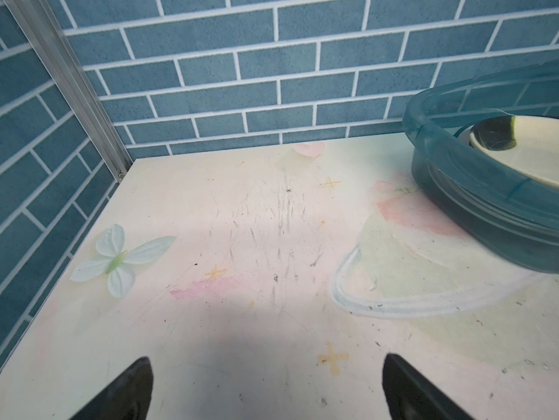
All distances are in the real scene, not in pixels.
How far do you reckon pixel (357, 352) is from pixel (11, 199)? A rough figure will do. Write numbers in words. forty-one centimetres
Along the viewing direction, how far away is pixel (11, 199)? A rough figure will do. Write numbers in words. twenty-seven centimetres
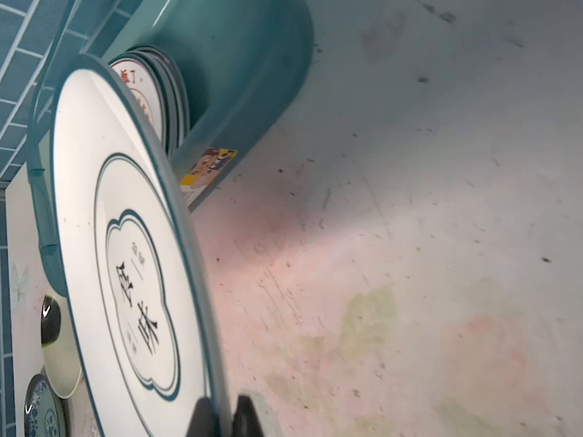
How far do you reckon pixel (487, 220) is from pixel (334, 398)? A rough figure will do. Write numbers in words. fourteen centimetres
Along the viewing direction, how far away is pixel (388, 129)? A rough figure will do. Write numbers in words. twenty-four centimetres
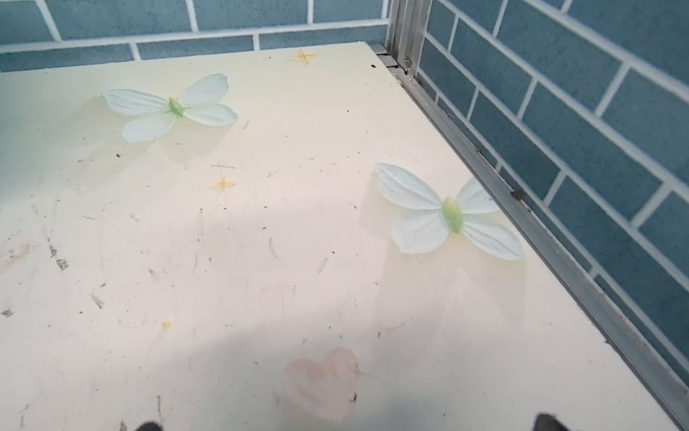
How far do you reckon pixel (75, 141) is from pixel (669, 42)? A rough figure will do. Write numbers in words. forty-one centimetres
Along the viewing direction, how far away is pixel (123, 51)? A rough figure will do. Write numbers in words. thirty-eight centimetres
